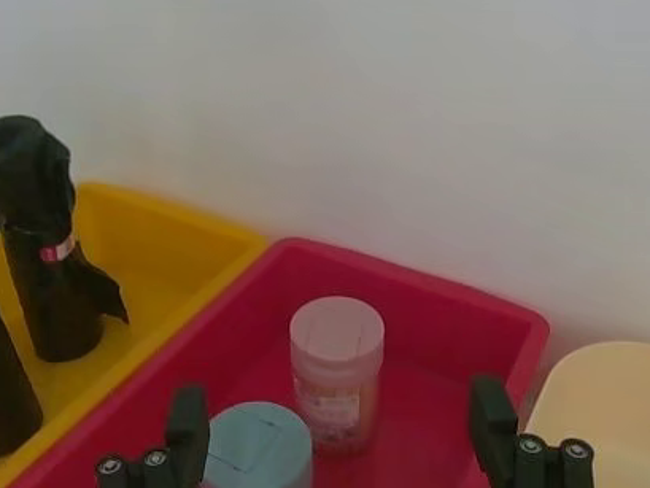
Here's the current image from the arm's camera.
1. What is the depth value of the spot at (3, 391)? [meters] Roughly is fine. Leave out the unit.
0.33
2. Determine whether the spot at (453, 2) is positioned at a distance of less than 0.1 m from the camera. (Y/N)
N
3. Is the spot at (228, 307) at less than 0.2 m from the camera? (Y/N)
N
4. The spot at (609, 356): more than 0.13 m from the lens or not? (Y/N)
Y
5. Is it more than 0.2 m from the camera to the spot at (603, 460)? (Y/N)
Y
6. 0.82 m — is the spot at (531, 185) closer than that to the camera? (Y/N)
Y
7. Depth reading at the spot at (442, 469)? [meters] Roughly is fine. Leave out the unit.
0.35
